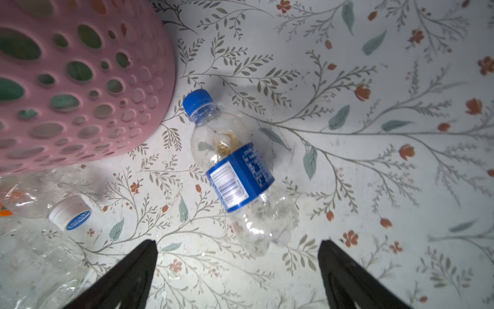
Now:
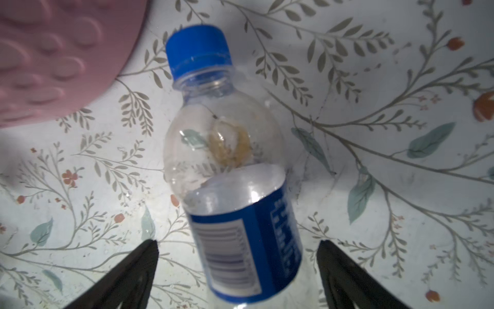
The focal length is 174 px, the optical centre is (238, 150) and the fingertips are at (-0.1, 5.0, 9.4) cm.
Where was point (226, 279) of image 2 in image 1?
[230, 197]
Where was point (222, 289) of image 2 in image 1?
[230, 204]
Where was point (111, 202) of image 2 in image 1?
[160, 198]
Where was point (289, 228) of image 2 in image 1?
[257, 164]
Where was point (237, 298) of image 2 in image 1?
[238, 205]
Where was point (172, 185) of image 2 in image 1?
[196, 178]
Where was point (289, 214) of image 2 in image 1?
[256, 158]
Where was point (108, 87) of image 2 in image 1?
[156, 129]
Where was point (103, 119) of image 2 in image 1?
[153, 147]
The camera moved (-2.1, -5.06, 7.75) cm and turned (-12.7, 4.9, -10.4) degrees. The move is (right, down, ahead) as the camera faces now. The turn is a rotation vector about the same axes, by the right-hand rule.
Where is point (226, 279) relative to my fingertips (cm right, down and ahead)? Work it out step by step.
Same point in image 1: (230, 197)
Lens distortion: small
Without the rotation = (230, 197) rotated by (12.7, -4.9, 10.4) degrees = (211, 154)
Parallax in y = 154 - 279 = -125 px
Pixels from centre = 154 - 150 = 4 px
Depth = (focal length * move down - pixels from centre * move ahead) / parallax = (174 * (-5.06) - 4 * 7.75) / (-125) = (-880.44 - 31) / (-125) = -911.44 / (-125) = 7.3 cm
Right of the camera ~ -0.5 cm
Down from the camera ~ 5.1 cm
Offset = (right, down, depth) - fingertips = (-0.5, 5.1, 7.3) - (-0.1, 5.0, 9.4) = (-0.4, 0.1, -2.1) cm
If I closed now, would that point be between the fingertips? yes
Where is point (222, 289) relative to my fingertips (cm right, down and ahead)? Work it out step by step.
Same point in image 1: (230, 204)
Lens distortion: small
Without the rotation = (230, 204) rotated by (12.7, -4.9, 10.4) degrees = (210, 161)
Parallax in y = 161 - 289 = -128 px
Pixels from centre = 161 - 150 = 11 px
Depth = (focal length * move down - pixels from centre * move ahead) / parallax = (174 * (-5.06) - 11 * 7.75) / (-128) = (-880.44 - 85.25) / (-128) = -965.69 / (-128) = 7.5 cm
Right of the camera ~ -0.6 cm
Down from the camera ~ 5.6 cm
Offset = (right, down, depth) - fingertips = (-0.6, 5.6, 7.5) - (-0.1, 5.0, 9.4) = (-0.5, 0.6, -1.9) cm
If I closed now, would that point be between the fingertips? yes
